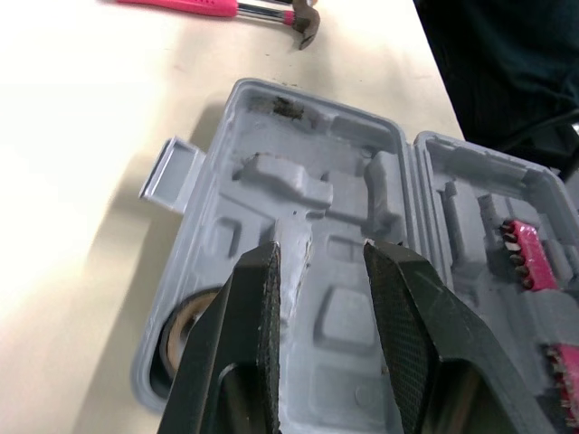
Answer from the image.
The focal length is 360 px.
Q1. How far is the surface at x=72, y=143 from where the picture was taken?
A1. 18.4 cm.

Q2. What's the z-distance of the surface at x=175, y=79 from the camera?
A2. 23.6 cm.

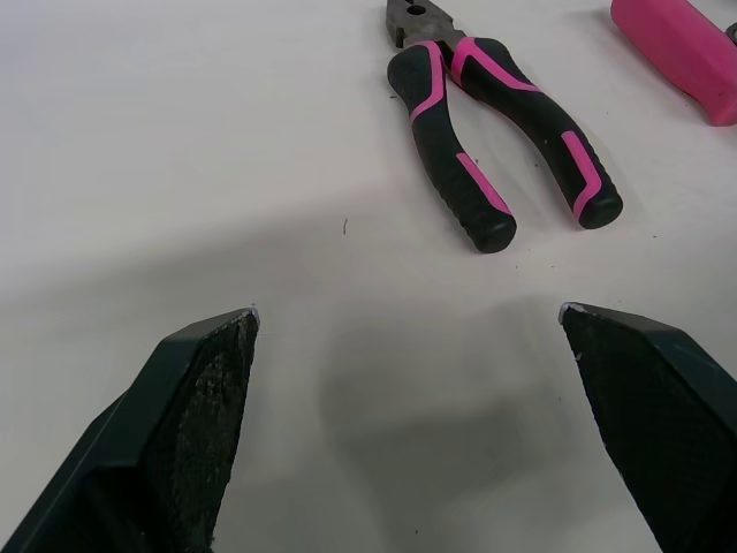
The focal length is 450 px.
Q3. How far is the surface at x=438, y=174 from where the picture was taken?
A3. 13.7 cm.

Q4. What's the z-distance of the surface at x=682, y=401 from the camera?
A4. 6.4 cm.

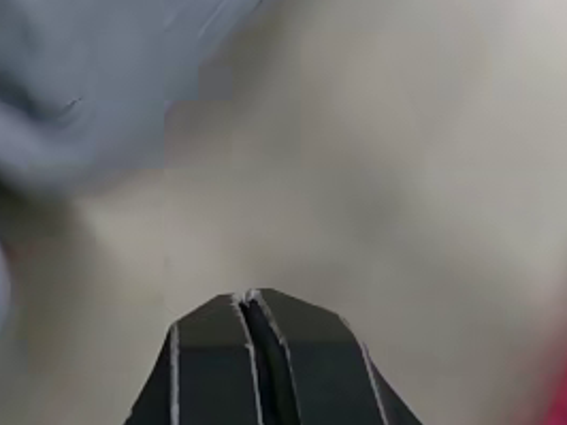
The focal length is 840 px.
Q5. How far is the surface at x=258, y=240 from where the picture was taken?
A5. 12.4 cm.

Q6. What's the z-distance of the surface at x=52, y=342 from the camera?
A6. 10.8 cm.

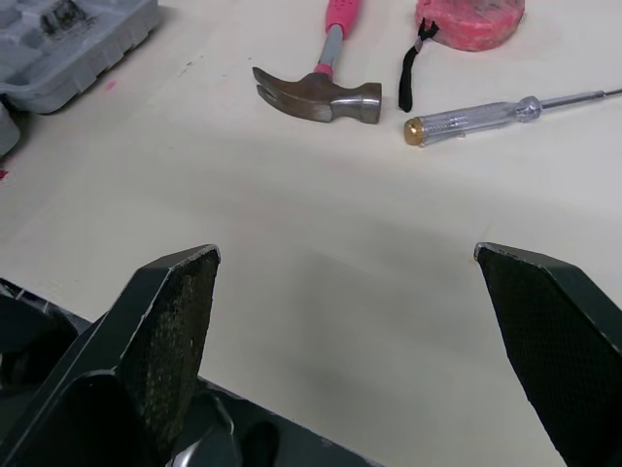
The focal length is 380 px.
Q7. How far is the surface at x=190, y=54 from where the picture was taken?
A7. 23.8 cm.

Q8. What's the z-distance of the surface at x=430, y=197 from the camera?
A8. 16.8 cm.

